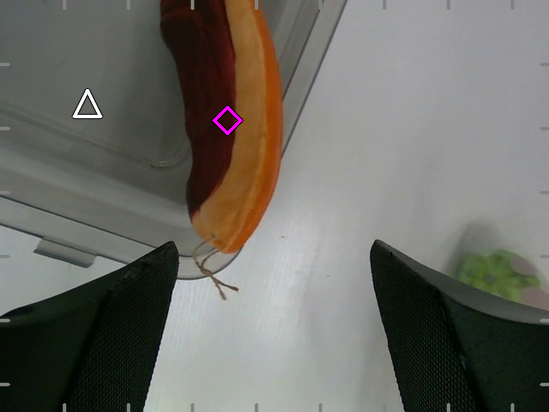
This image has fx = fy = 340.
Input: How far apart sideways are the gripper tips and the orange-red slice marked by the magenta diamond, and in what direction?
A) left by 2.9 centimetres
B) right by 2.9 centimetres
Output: A) left by 2.9 centimetres
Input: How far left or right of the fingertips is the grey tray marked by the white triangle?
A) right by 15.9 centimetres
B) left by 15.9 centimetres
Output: B) left by 15.9 centimetres
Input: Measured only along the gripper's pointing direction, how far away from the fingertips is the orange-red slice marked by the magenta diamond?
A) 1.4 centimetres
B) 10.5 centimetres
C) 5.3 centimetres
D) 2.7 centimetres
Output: B) 10.5 centimetres
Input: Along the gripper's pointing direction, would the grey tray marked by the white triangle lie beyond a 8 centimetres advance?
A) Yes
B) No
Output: A) Yes
